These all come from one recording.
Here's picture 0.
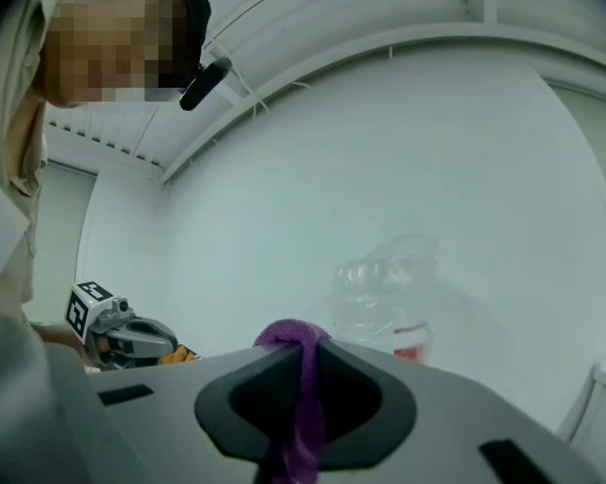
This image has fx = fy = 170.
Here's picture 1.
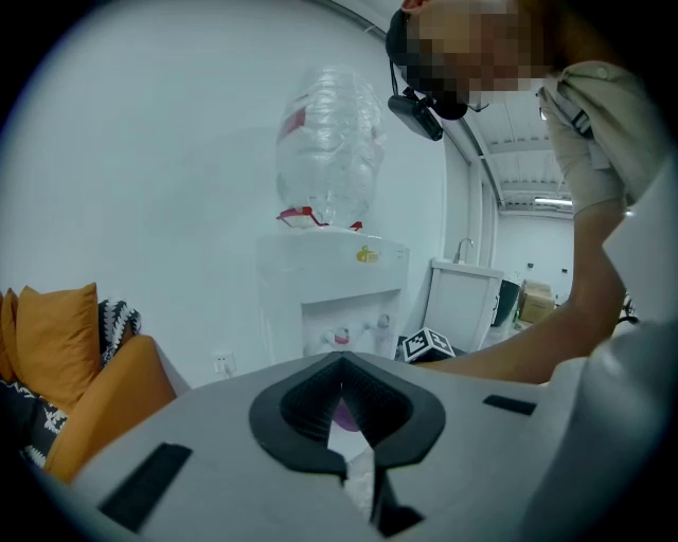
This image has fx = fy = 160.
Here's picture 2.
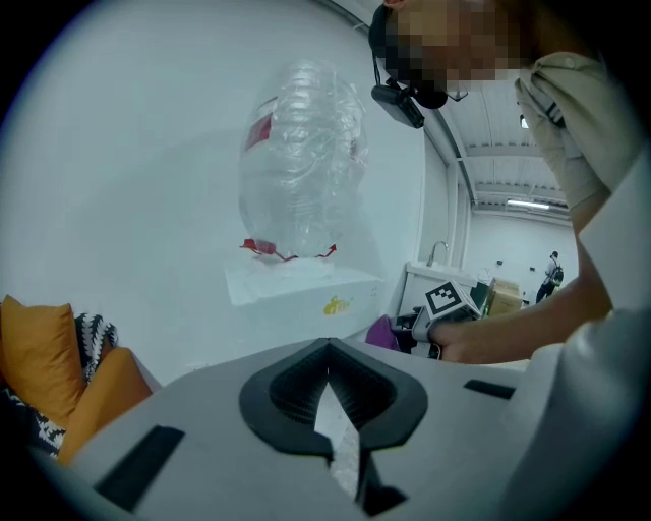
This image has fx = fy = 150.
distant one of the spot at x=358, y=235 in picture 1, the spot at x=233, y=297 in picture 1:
spot at x=233, y=297 in picture 1
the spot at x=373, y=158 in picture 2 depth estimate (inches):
30
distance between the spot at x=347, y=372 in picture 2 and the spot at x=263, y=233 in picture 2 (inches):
9
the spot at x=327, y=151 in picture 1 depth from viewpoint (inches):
10
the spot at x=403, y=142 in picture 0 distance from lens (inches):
26
